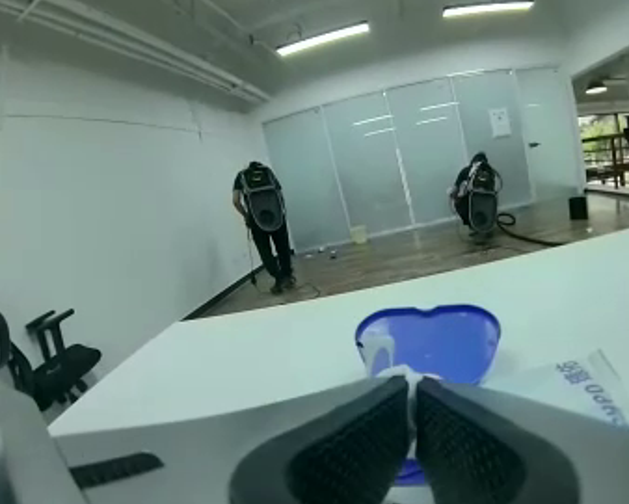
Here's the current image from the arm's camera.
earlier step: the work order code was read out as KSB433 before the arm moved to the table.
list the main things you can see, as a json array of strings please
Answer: ["gripper", "white table", "blue plastic container", "printed packet", "black chair", "two people with gear on their backs", "frosted glass panels", "ceiling lights", "hose"]
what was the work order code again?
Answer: the work order code was KSB433.
Taking depth into account, what's the distance between the spot at pixel (373, 4) and the lid seen at (428, 337), in cm?
Answer: Roughly 463 cm
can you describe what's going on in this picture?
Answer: a gripper with dark fingers is reaching over a white table towards an open blue plastic container, with a pale printed packet lying nearby. behind the table, two people in dark clothes with gear on their backs are on a wood-look floor in front of frosted glass panels. a black chair sits off to the left.
Is the distance from the camera to the spot at pixel (494, 47) smaller than the distance from the camera to the lid seen at (428, 337)? Write 1 for yes and 0 for no.
Answer: 0
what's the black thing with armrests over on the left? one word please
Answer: chair
